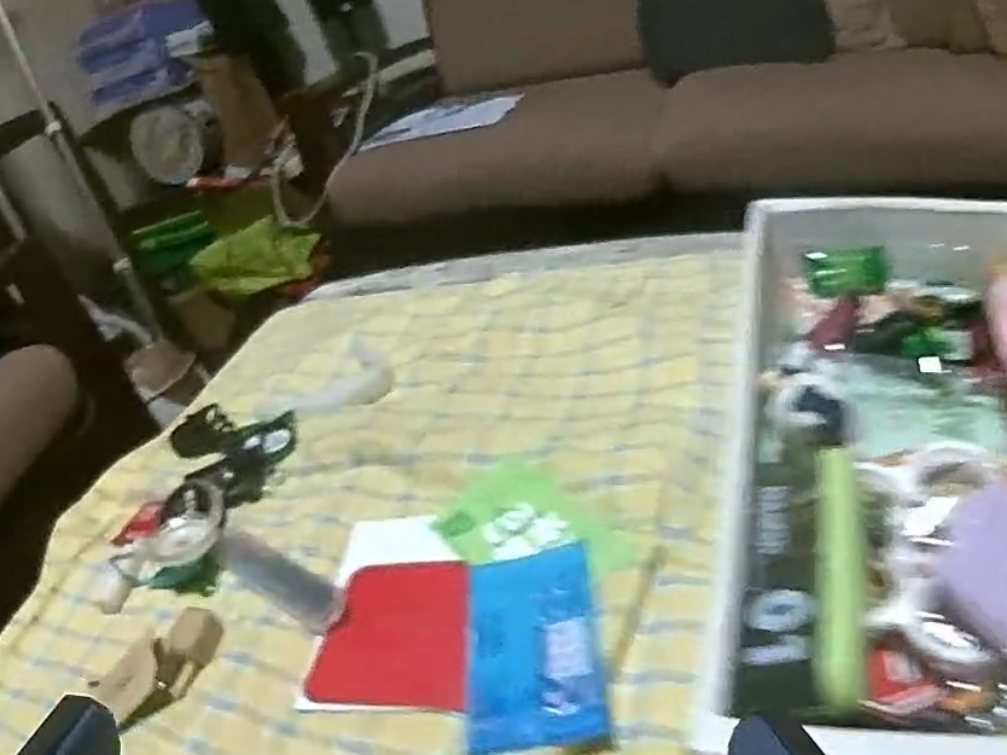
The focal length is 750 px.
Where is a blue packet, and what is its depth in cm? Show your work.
Location: (539, 651)
Edge pixels: (468, 657), (598, 642)
Apparent span = √((598 - 468)² + (657 - 642)²) = 131 px
Physical span ≈ 6.4 cm
Depth = focal length × physical span / apparent span = 750 × 6.4 / 131 = 36.6 cm
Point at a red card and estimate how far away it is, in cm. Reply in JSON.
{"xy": [399, 638], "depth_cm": 38.8}
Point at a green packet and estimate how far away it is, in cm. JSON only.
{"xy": [516, 524], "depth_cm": 42.0}
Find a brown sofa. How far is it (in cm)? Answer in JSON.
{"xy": [865, 118], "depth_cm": 85.7}
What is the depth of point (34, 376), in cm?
101.4
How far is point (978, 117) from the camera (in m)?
0.775
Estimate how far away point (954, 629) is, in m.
0.198
